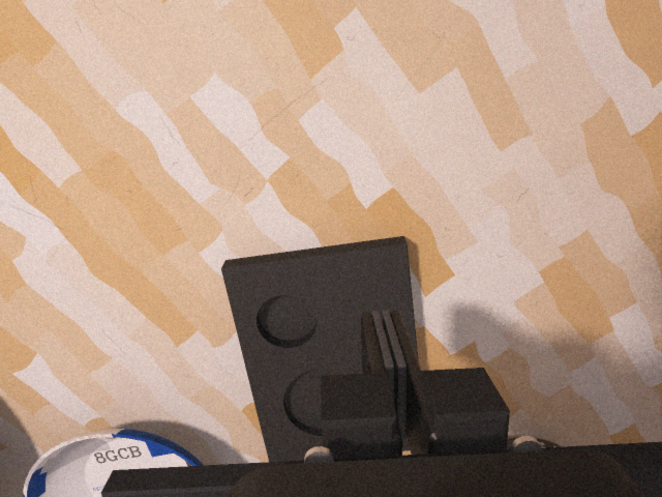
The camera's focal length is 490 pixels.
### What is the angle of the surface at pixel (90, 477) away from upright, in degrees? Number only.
89

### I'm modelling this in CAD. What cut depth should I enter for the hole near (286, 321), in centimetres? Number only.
0.6

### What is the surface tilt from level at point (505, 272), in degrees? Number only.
0

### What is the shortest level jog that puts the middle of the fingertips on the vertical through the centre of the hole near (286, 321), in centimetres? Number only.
3.8

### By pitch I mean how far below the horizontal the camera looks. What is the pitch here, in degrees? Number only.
69

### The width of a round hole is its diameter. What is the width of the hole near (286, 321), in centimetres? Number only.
2.4

